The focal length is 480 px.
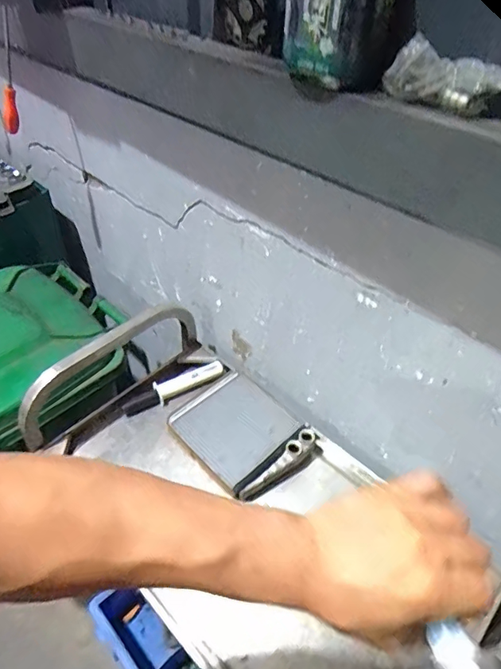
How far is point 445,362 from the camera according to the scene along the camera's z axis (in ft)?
2.248

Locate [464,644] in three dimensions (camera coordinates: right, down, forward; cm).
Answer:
(12.5, 18.0, 29.5)

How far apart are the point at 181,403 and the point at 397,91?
69.4 centimetres

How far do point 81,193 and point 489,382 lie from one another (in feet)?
3.502

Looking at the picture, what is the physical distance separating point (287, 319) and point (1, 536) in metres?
0.685

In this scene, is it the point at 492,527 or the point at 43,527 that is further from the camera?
the point at 492,527

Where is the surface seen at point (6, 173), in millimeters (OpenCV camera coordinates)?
(-660, -436, 1255)

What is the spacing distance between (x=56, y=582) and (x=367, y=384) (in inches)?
24.87

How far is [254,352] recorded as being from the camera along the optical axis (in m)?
1.035

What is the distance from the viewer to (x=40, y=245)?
131.7 centimetres

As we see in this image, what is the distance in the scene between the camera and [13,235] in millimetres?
1236

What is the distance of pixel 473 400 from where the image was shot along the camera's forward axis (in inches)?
26.95

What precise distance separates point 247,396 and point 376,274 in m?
0.390

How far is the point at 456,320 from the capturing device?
25.13 inches

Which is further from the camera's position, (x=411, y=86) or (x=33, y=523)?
(x=411, y=86)

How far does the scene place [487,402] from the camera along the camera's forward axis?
2.200 feet

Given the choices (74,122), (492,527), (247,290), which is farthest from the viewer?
(74,122)

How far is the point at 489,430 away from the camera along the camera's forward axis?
2.268 ft

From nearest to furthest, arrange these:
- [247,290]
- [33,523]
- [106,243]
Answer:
[33,523] < [247,290] < [106,243]

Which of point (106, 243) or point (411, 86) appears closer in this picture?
point (411, 86)

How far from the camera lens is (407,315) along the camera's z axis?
2.239 ft

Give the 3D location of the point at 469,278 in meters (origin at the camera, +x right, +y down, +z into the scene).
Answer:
(0.268, -0.070, 0.594)

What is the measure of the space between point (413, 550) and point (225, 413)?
65.7cm
